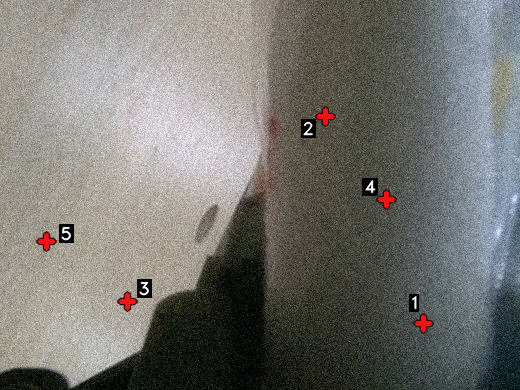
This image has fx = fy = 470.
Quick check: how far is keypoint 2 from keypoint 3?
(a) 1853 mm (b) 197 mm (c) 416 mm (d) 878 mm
c
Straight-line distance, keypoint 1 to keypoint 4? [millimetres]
17 mm
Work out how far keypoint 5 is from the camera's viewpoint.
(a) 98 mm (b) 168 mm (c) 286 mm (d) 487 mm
c
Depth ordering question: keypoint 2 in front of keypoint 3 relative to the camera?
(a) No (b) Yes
b
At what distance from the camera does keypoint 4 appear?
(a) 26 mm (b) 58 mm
b
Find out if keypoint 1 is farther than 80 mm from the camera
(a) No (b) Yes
a
